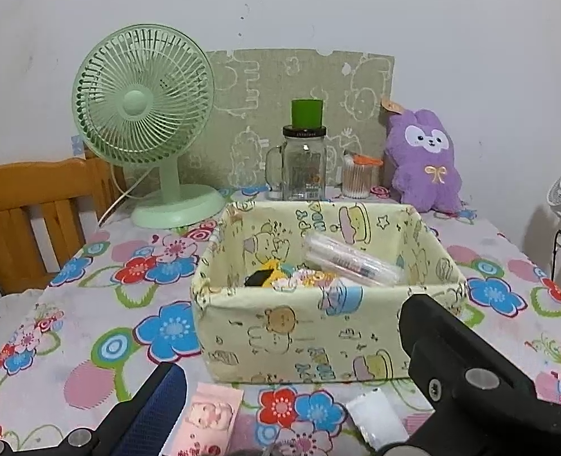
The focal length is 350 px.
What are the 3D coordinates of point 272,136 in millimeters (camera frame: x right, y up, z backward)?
(-19, 184, -683)

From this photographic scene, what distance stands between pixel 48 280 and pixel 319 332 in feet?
2.772

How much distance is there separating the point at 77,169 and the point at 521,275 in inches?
32.67

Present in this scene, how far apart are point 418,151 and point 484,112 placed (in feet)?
0.823

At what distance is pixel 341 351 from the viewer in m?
0.237

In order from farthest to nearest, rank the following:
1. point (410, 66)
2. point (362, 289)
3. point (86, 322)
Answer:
1. point (410, 66)
2. point (86, 322)
3. point (362, 289)

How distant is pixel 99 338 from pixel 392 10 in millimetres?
726

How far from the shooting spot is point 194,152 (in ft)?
2.261

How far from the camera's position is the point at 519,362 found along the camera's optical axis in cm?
25.4

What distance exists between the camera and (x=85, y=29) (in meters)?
0.557

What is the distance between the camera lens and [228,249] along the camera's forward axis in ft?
1.028

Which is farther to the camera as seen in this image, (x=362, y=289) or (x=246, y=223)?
(x=246, y=223)

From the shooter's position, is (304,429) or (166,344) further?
(166,344)

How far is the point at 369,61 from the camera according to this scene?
2.030ft

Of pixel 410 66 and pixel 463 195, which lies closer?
pixel 410 66

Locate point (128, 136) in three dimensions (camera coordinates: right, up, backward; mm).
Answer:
(-218, 133, -448)

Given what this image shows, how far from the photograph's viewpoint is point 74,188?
663 mm

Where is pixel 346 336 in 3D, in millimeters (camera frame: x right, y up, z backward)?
(46, -76, -230)

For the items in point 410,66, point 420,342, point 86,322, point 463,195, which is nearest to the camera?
point 420,342

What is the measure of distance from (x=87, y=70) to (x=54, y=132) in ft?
1.089

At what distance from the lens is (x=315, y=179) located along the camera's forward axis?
56.4 cm

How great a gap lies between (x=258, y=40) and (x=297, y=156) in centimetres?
26.3

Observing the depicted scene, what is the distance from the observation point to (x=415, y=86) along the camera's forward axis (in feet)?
2.091
